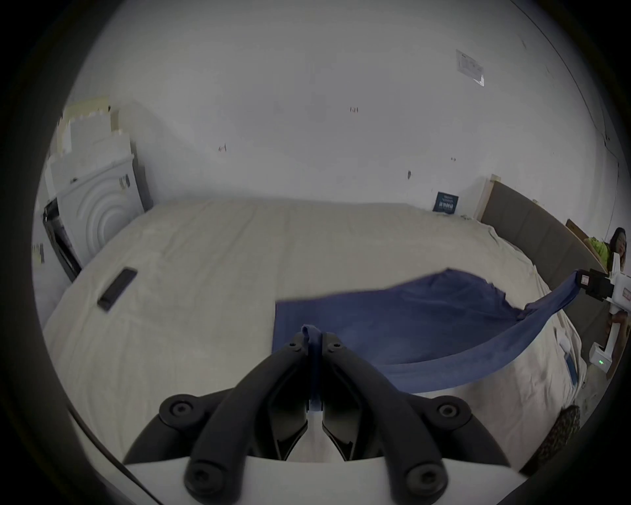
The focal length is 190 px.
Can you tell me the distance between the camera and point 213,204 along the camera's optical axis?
0.79 meters

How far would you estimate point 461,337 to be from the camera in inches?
10.85

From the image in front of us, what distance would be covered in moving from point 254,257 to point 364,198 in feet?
2.33

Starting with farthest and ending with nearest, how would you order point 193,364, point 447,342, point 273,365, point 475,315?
point 475,315 → point 447,342 → point 193,364 → point 273,365

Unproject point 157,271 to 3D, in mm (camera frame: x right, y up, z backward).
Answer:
(-446, -53, -401)

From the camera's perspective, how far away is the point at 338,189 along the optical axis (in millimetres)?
935

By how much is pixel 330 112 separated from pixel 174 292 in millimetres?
919

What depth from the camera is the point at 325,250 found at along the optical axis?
1.756ft

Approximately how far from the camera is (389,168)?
85.8 cm

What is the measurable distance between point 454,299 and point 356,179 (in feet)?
2.40

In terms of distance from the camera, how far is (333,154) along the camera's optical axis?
828 mm

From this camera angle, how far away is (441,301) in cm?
37.8

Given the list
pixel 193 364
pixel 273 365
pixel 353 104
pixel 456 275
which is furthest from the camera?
pixel 353 104

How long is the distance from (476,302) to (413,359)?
270 millimetres

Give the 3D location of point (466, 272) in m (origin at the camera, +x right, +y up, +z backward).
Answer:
(0.490, -0.063, -0.479)

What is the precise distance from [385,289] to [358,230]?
0.28 meters

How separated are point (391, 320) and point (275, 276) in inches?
11.00

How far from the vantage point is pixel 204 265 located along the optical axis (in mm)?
444

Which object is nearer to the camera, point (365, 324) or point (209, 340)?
point (209, 340)

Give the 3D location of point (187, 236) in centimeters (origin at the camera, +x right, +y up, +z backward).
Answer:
(-45.3, 5.7, -55.3)

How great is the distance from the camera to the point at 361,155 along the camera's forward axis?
828 mm

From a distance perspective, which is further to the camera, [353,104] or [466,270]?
[353,104]

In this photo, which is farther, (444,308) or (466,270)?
(466,270)
